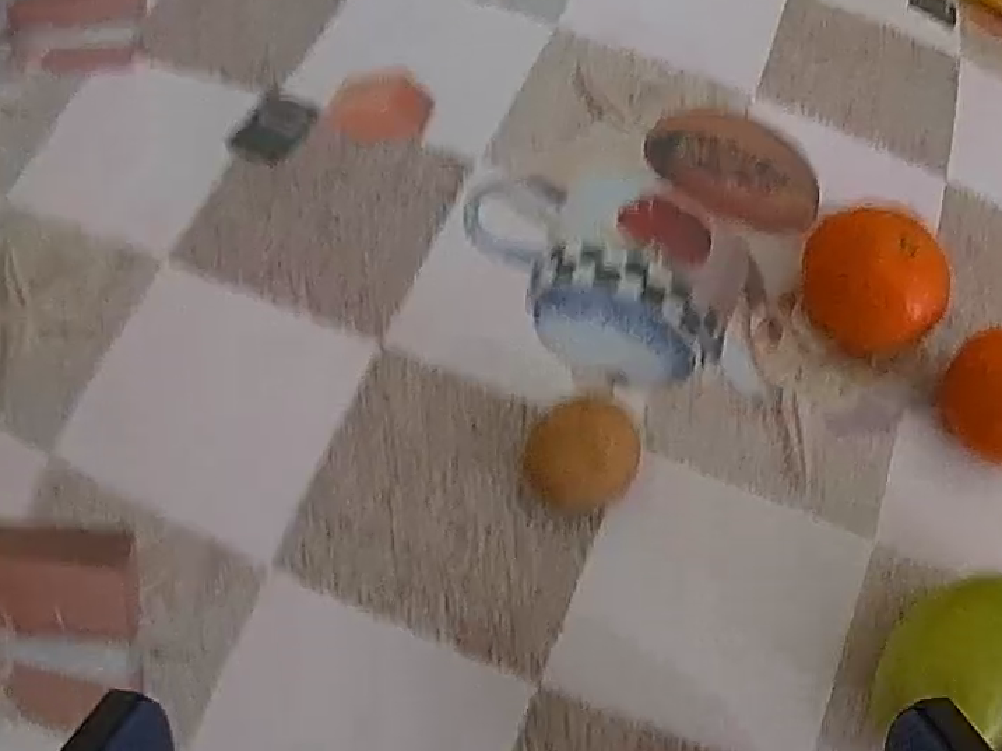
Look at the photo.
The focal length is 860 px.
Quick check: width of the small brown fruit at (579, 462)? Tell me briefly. Best guess: 3 cm.
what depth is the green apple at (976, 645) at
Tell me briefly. 16 cm.
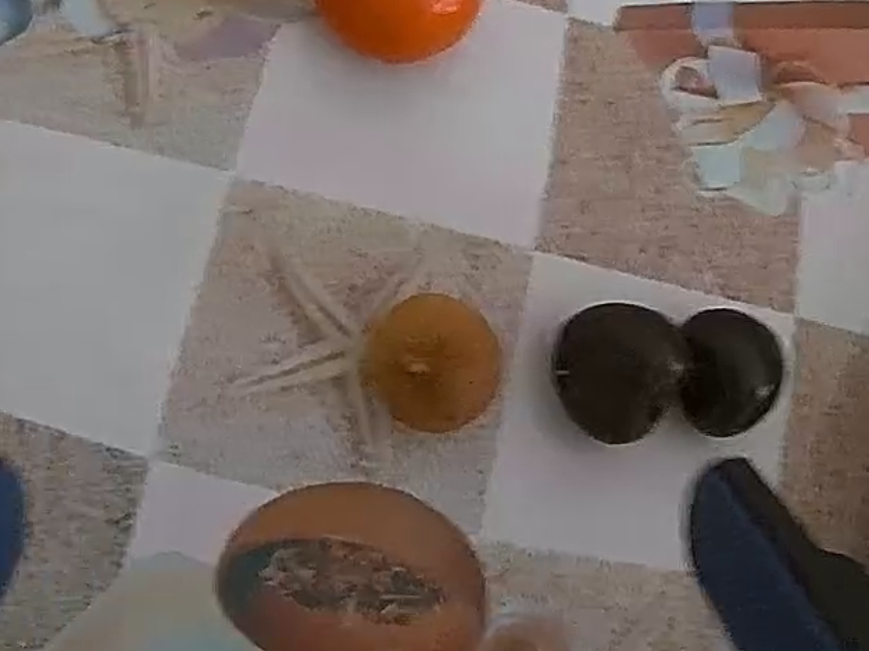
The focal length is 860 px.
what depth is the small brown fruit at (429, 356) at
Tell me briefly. 15 cm.
